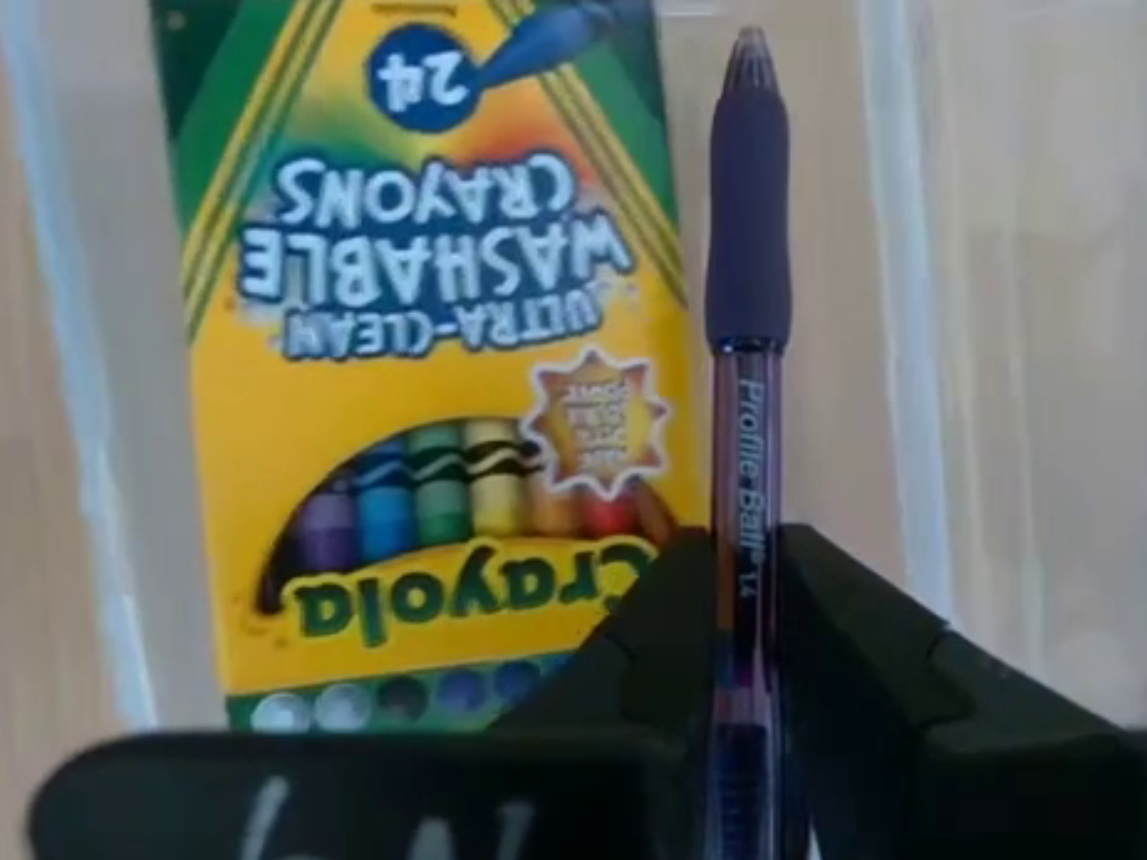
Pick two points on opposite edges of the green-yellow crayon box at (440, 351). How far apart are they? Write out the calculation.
Actual size ≈ 6.9 cm
Edges: (191, 376), (687, 328)
Size in pixels = √((687 − 191)² + (376 − 328)²) = 498 px
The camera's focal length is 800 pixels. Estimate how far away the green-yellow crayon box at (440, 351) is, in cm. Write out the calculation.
Distance = focal length × actual size / size in pixels = 800 × 6.9 / 498 = 11.1 cm
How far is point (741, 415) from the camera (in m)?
0.104
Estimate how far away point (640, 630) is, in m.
0.076
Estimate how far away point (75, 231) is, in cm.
13.3
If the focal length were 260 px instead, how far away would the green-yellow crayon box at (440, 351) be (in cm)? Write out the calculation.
Distance = focal length × actual size / size in pixels = 260 × 6.9 / 498 = 3.6 cm
